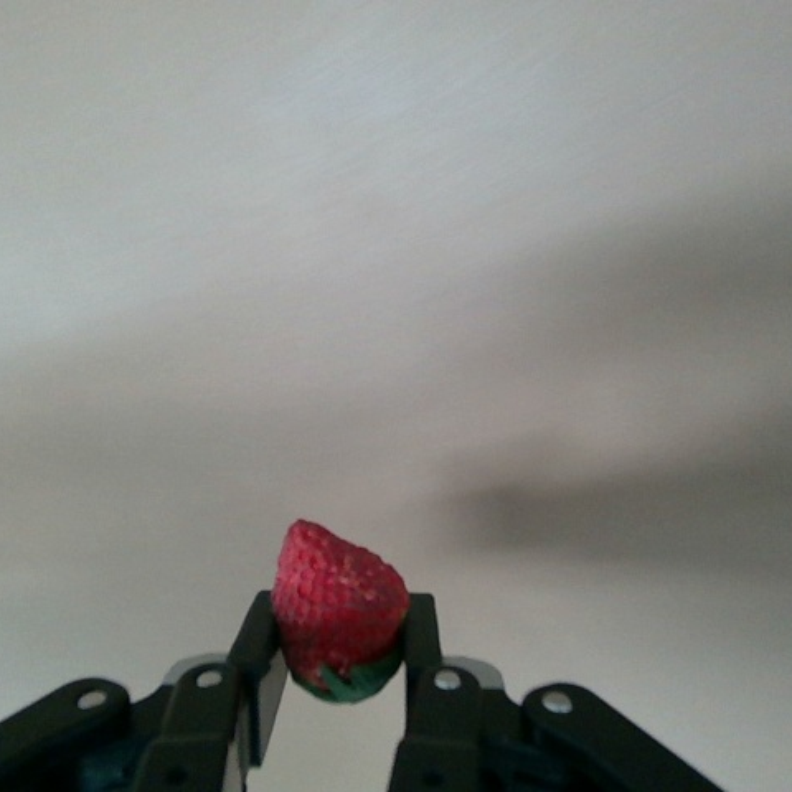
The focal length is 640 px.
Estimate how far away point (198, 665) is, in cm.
12.0
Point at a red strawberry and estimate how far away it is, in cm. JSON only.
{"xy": [340, 601], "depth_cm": 12.9}
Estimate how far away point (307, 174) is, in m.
0.207
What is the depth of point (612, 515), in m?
0.210
